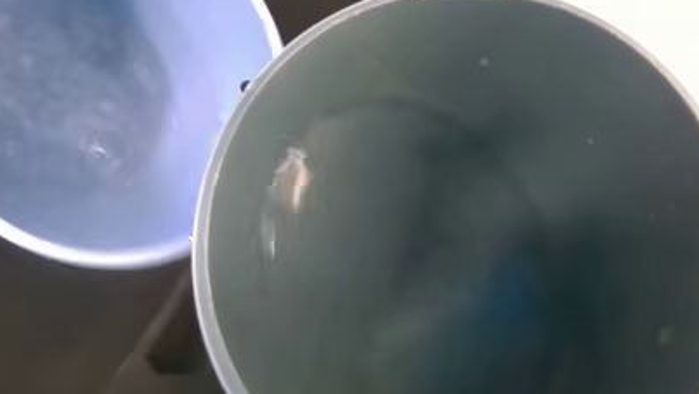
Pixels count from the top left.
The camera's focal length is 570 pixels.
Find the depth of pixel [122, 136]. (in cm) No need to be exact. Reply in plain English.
Pixel [122, 136] has a depth from the camera of 20 cm.
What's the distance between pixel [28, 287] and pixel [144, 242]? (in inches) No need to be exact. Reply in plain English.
Going straight from pixel [28, 287] to pixel [144, 242] covers 4 in.
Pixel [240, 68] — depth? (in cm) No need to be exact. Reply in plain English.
Relative to the camera, pixel [240, 68] sits at a depth of 16 cm.
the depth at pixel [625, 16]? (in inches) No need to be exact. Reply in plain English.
The range from the camera to pixel [625, 16] is 15 in.
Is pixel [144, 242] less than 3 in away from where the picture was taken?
no
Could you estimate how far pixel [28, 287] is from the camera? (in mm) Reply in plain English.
Looking through the camera, pixel [28, 287] is about 212 mm away.
